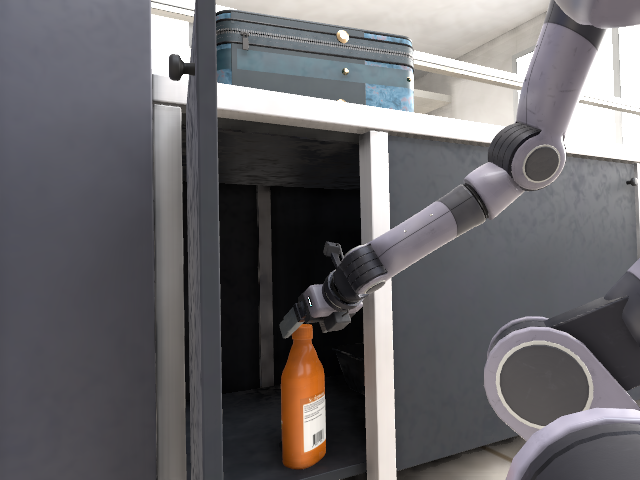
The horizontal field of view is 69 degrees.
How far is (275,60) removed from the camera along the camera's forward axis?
0.87m

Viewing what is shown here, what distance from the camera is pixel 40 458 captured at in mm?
564

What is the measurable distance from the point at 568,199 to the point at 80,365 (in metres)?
1.06

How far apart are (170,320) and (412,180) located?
0.51 metres

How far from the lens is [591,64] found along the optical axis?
1.959 feet

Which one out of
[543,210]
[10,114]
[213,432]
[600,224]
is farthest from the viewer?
[600,224]

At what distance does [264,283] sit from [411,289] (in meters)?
0.59

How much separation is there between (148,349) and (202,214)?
13.08 inches

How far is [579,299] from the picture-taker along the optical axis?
1.11 meters

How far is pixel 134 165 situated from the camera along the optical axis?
0.62 metres

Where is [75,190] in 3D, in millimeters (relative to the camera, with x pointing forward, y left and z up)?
(591, 313, 63)

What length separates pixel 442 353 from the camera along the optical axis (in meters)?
0.91

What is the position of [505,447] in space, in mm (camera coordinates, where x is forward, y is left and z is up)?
(1136, -456, -510)

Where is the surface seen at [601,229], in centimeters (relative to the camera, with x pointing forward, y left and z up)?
(115.8, -70.5, 2.6)

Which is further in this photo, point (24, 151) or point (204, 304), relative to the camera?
point (24, 151)

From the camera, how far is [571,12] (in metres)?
0.43

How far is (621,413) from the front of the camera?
0.723 ft

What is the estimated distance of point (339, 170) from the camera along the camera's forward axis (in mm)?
1142

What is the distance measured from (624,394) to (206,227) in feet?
1.33

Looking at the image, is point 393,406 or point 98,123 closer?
point 98,123

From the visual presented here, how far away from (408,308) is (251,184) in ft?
2.18

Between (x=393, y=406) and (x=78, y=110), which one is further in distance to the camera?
(x=393, y=406)

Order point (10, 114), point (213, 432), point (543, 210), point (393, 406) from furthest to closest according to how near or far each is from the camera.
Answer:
point (543, 210) → point (393, 406) → point (10, 114) → point (213, 432)
